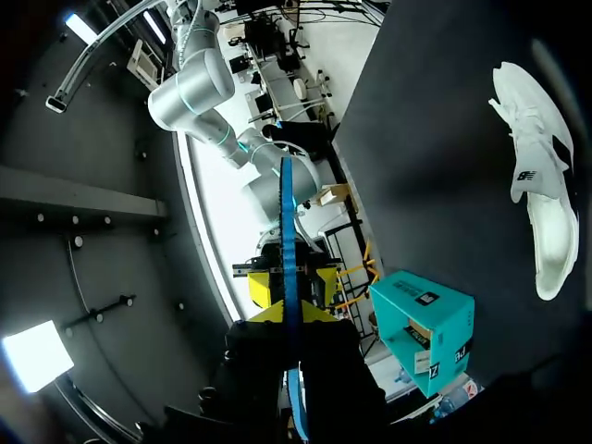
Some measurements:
<question>From the camera, how far is the surface at (x=300, y=69), in metres? Just the number.</question>
<answer>2.81</answer>
<question>Is the surface at (x=339, y=314) in front of the surface at (x=368, y=83), as seen from the camera?</question>
<answer>No.</answer>
<question>2 m: is the surface at (x=357, y=218) farther than that from the camera?</question>
<answer>Yes.</answer>
<question>Where along the depth axis is the surface at (x=265, y=82), counting from the camera, in metres? Just the number.</question>
<answer>2.71</answer>
<question>how far between the surface at (x=210, y=263) and the surface at (x=339, y=314)
Measure in metres. Just the number.</question>
<answer>2.21</answer>
<question>In this picture, how far from the camera is the surface at (x=210, y=263), in metres? Just the number.</question>
<answer>2.90</answer>
